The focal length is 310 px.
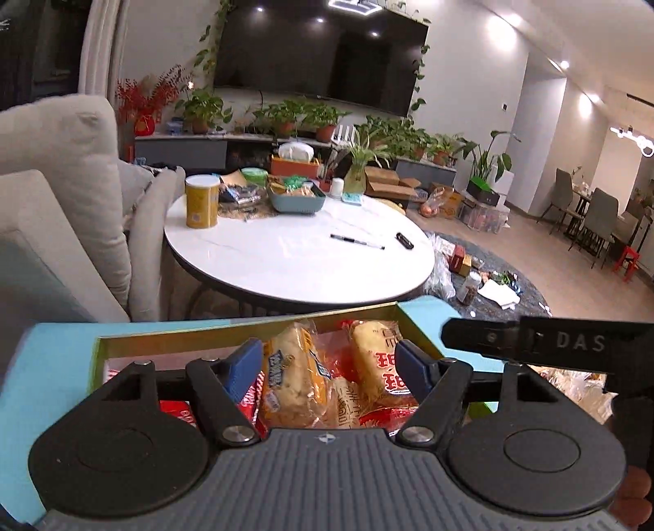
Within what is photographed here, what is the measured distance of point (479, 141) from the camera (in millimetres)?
2660

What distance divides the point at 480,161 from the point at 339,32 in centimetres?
173.2

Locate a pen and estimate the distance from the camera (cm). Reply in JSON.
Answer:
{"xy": [357, 242], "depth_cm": 77.6}

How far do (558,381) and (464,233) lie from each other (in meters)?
2.10

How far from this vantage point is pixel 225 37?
1.56m

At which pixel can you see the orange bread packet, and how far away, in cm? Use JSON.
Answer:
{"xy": [288, 380], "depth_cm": 18.9}

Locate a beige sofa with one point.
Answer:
[61, 184]

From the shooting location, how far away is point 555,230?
3.52 m

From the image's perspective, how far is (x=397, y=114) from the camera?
7.445 ft

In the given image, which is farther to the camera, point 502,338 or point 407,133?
point 407,133

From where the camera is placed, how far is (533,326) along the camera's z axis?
0.334 feet

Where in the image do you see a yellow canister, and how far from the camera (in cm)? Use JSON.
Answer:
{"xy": [201, 200], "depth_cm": 65.9}

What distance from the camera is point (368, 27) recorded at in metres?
1.77

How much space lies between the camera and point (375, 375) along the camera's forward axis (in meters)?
0.21

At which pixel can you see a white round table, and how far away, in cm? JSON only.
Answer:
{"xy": [286, 266], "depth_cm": 62.3}

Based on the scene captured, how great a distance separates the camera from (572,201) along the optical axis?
10.648ft

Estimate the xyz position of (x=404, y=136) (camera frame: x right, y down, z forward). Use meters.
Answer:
(0.621, -1.109, 2.255)

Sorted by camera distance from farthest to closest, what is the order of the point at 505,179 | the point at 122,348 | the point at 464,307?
1. the point at 505,179
2. the point at 464,307
3. the point at 122,348

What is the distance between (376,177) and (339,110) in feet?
2.05

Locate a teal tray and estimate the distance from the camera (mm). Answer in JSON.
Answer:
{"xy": [296, 200], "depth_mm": 837}

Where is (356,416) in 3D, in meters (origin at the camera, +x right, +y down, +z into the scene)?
(0.020, 0.097, 0.192)

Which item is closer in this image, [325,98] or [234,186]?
[234,186]

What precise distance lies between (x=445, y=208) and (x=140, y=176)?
241.1cm
